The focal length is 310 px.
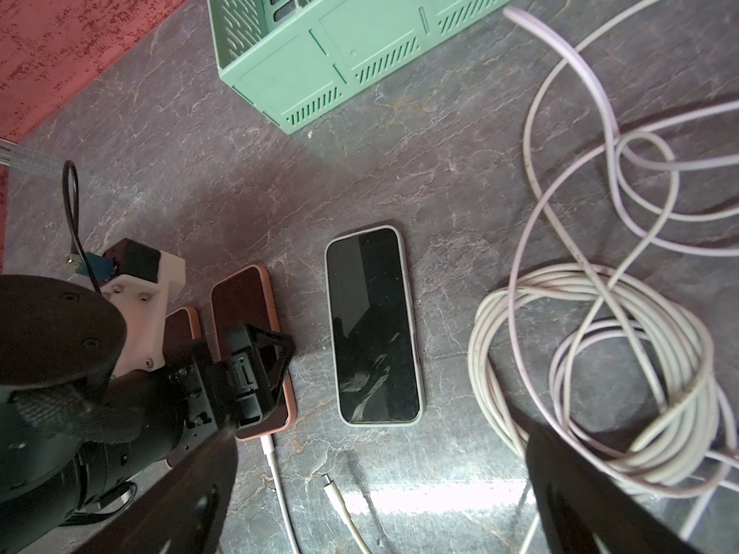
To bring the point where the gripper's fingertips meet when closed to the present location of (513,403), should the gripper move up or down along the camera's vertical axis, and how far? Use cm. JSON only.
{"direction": "down", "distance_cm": 3.4}

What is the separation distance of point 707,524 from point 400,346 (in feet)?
0.641

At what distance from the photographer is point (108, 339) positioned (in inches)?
5.64

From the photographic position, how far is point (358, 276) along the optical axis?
0.894ft

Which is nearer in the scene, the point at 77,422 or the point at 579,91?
the point at 77,422

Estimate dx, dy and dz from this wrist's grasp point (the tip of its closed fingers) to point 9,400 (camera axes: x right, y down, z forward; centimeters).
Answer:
(-13.2, -0.8, 1.9)

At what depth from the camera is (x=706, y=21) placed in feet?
0.647

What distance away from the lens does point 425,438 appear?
0.790 feet

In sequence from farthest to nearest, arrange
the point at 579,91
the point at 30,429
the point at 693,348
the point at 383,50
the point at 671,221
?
the point at 383,50 → the point at 579,91 → the point at 671,221 → the point at 693,348 → the point at 30,429

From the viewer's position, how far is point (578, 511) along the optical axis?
7.1 centimetres

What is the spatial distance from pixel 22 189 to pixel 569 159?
2.857 feet

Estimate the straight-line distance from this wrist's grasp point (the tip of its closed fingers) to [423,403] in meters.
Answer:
0.154

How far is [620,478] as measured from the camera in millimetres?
168

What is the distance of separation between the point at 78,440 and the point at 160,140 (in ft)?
1.322

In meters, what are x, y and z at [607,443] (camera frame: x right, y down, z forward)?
(0.149, 0.097, 0.192)

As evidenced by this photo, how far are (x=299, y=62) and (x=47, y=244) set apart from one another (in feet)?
1.821

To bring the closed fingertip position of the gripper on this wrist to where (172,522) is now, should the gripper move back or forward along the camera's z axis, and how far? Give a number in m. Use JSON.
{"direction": "back", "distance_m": 0.026}

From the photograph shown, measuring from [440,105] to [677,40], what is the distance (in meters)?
0.160

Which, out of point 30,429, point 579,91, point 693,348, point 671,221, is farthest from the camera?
point 579,91

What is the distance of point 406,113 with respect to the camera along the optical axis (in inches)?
11.08

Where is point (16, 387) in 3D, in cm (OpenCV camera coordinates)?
(-12.3, 3.6, 11.2)

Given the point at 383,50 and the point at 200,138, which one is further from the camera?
the point at 200,138

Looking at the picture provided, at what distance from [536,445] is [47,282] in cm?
20.9

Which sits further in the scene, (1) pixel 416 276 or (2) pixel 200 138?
(2) pixel 200 138

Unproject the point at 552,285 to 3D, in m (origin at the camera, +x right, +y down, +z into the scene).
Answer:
(0.123, 0.005, 0.206)

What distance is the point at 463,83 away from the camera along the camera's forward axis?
26.2cm

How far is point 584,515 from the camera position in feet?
0.226
